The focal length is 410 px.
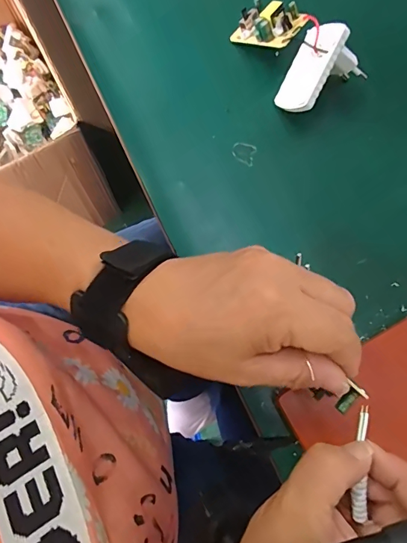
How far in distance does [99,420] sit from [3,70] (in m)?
0.934

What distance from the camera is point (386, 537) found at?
6.37 inches

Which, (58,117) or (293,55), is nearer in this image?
(293,55)

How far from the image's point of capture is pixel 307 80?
291 millimetres

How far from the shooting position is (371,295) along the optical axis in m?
0.287

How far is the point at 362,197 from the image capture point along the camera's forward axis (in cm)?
30.8

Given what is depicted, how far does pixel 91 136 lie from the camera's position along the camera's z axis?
2.653ft

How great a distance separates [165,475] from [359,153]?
0.282 m

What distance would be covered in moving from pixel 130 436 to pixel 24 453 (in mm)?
117

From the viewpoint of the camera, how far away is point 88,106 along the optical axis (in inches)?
26.16

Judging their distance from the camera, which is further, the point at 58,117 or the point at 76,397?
the point at 58,117

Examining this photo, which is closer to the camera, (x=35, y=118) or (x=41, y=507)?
(x=41, y=507)

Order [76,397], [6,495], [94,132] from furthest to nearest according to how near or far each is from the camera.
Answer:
1. [94,132]
2. [76,397]
3. [6,495]

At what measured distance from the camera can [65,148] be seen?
682mm

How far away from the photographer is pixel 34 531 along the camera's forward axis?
0.556 ft

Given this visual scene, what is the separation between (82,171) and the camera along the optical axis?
28.41 inches

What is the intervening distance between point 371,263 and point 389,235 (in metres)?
0.027

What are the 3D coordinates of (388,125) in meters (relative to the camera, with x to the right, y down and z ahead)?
(0.142, -0.112, 0.317)

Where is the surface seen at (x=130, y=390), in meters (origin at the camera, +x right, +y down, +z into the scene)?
(-0.056, 0.091, 0.314)

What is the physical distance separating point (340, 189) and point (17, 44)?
922mm

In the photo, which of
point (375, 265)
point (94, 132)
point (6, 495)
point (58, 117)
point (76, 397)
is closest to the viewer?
point (6, 495)

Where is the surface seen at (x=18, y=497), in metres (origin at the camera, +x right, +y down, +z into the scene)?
(-0.076, 0.092, 0.169)

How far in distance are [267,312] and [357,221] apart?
0.169 meters
